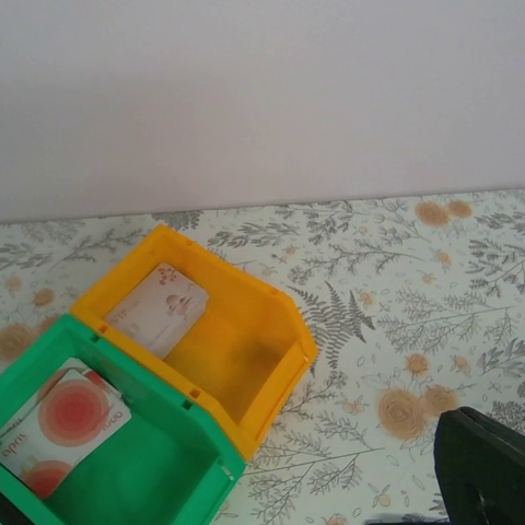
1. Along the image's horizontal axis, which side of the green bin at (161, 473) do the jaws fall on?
right
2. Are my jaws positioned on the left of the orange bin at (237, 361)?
Yes
